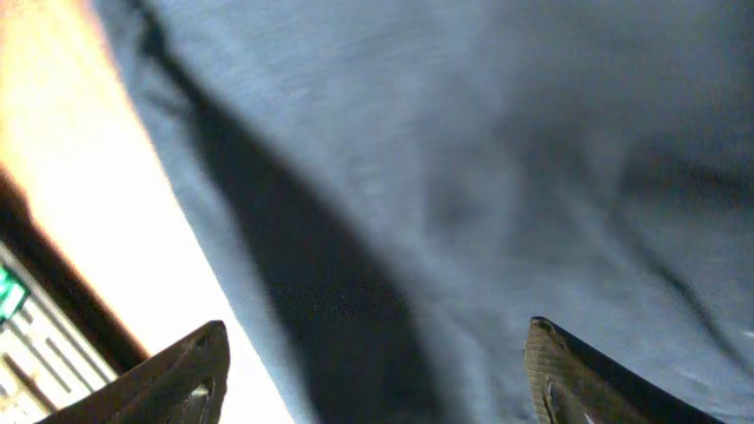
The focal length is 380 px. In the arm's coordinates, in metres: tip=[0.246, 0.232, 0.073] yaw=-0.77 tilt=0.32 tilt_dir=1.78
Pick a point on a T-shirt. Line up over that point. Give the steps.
T-shirt: at (460, 166)
Spot straight below the gripper: (424, 240)
Offset right in the picture ≈ 0.013 m
Offset up in the picture ≈ 0.035 m
Picture right, in the arm's axes = (cos(yaw), sin(yaw)) = (cos(-0.77), sin(-0.77)) = (0.718, -0.696)
Picture up, in the arm's axes = (-sin(yaw), cos(yaw)) = (0.696, 0.718)
Move = offset right × picture right + offset up × picture up = 0.013 × (0.718, -0.696) + 0.035 × (0.696, 0.718) = (0.034, 0.016) m
New position = tip + move = (0.246, 0.232) + (0.034, 0.016) = (0.280, 0.248) m
Distance to move = √(0.034² + 0.016²) = 0.038 m
Already lined up (within 0.02 m)? 0.038 ≥ 0.02, so no
